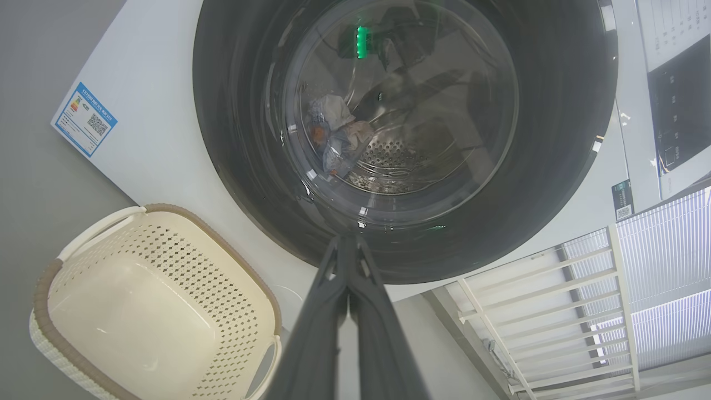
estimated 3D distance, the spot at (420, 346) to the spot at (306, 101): 120.4 cm
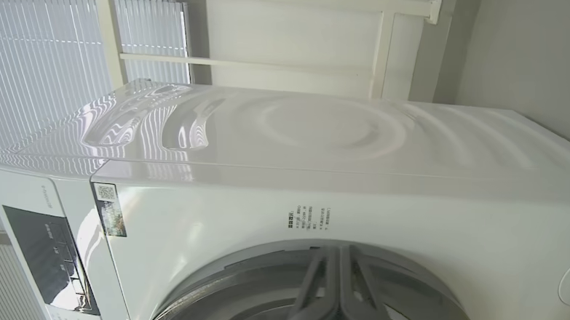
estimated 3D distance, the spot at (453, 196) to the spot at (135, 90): 56.4 cm
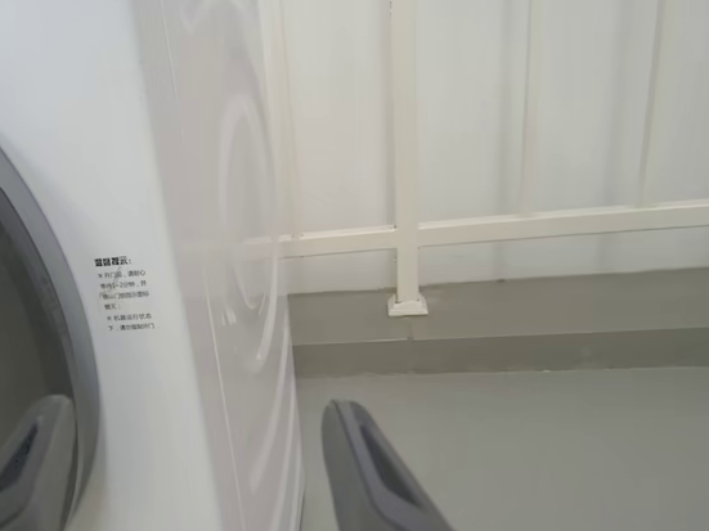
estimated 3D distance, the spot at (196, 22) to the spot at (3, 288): 21.0 cm
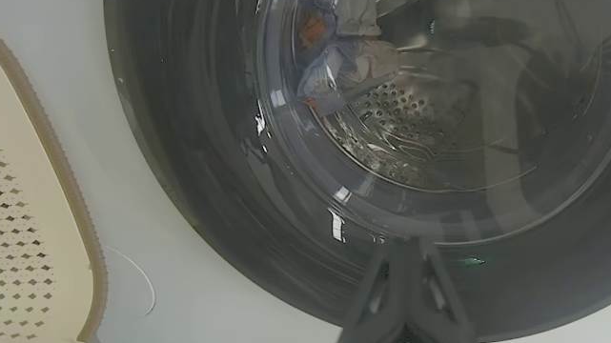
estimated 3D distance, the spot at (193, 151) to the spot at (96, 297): 17.7 cm
